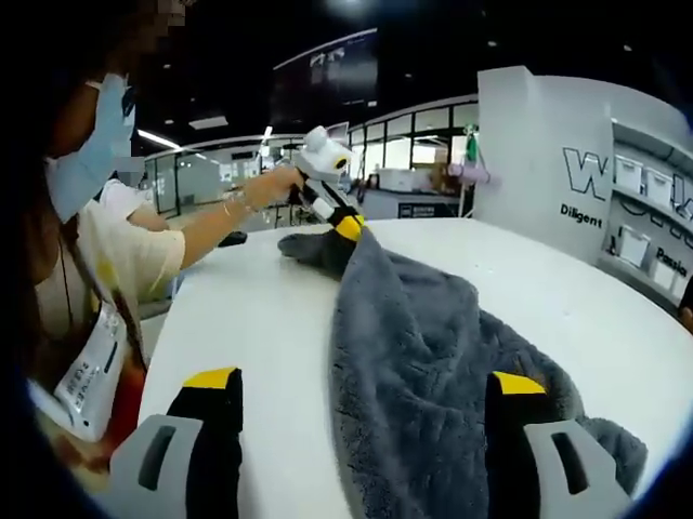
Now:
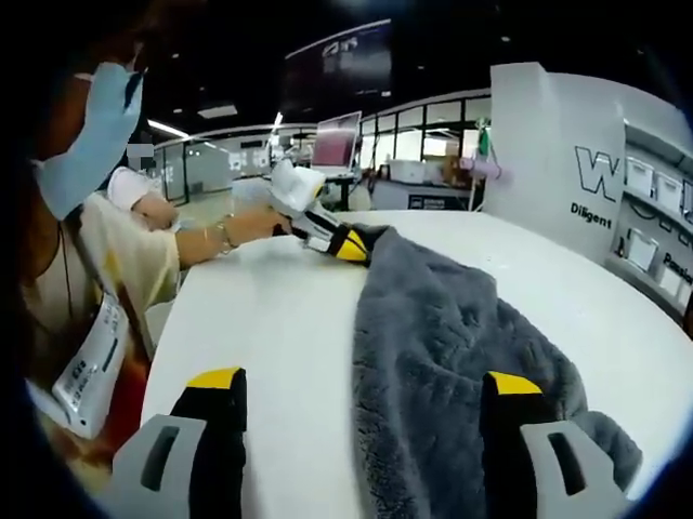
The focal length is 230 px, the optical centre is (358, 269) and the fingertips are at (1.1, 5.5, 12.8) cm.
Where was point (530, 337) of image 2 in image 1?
[517, 350]
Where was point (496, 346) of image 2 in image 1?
[482, 363]
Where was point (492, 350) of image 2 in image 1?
[478, 368]
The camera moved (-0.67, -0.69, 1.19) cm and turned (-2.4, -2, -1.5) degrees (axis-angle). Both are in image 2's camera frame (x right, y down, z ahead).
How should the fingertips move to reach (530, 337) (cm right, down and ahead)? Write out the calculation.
Match in image 1: (517, 350)
Lens distortion: too large to triangulate
Depth ≈ 19.1 cm
Right of the camera ≈ 18.7 cm
Down from the camera ≈ 7.5 cm
From the fingertips = (right, down, depth) − fingertips = (18.7, 7.5, 19.1) − (1.1, 5.5, 12.8) = (17.6, 2.0, 6.3) cm
Between the fingers? no
